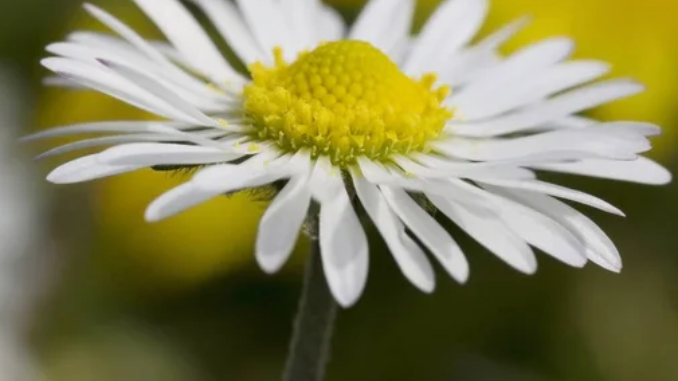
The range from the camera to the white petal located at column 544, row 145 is 6.0 centimetres.
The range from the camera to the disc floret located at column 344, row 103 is 6.2 centimetres.
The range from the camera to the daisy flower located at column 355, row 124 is 6.1 centimetres.
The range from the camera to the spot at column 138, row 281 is 9.1 centimetres.
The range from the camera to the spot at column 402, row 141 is 6.2 centimetres.
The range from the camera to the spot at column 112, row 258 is 9.1 centimetres.
